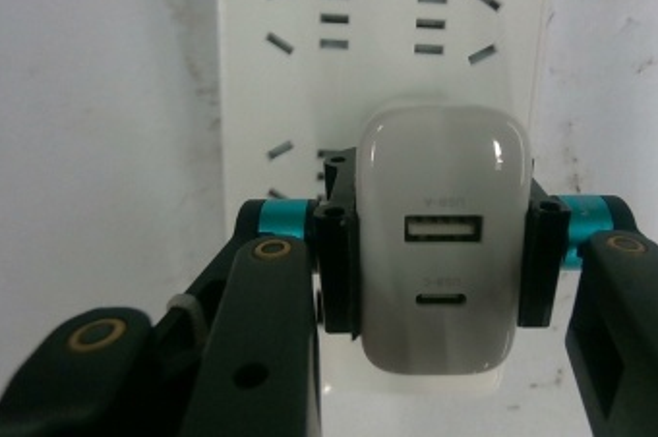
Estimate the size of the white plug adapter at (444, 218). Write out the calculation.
True size ≈ 5.9 cm
Edges: (444, 107), (444, 374)
Size in pixels = 374 − 107 = 267 px
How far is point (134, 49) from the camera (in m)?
0.139
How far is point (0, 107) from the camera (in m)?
0.143
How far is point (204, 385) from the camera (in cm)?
4.9
